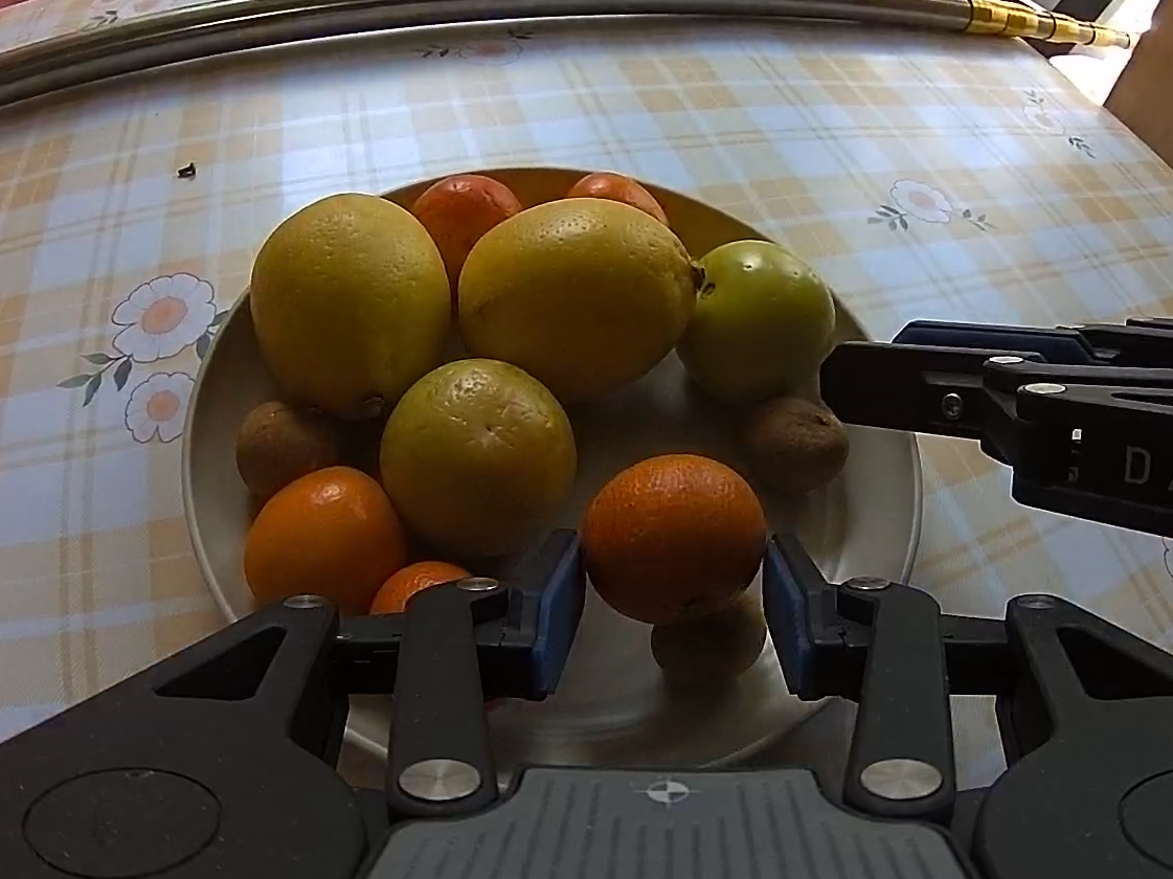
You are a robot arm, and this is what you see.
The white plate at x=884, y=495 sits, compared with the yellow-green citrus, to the right in the photo.
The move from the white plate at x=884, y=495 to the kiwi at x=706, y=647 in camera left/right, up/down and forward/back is 5 cm to the left, 2 cm down and 5 cm back.
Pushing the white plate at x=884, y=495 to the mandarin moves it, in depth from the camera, closer
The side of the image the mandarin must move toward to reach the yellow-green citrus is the left.
